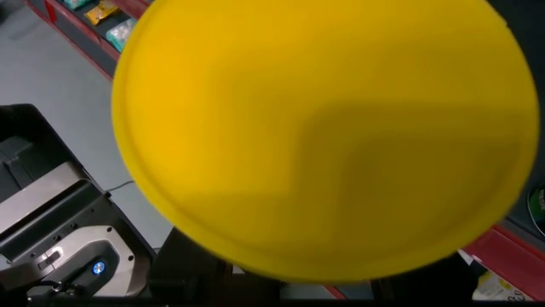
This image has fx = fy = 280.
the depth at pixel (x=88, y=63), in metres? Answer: The camera is 1.73 metres from pixel (x=88, y=63).
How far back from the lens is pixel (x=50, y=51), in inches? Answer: Depth: 72 inches.
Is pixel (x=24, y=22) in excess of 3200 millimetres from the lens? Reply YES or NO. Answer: NO.
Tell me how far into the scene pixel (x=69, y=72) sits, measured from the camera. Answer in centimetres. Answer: The depth is 171 centimetres.
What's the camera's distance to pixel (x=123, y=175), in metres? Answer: Depth: 1.36 metres.
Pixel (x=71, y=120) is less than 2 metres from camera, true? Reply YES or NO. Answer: YES.
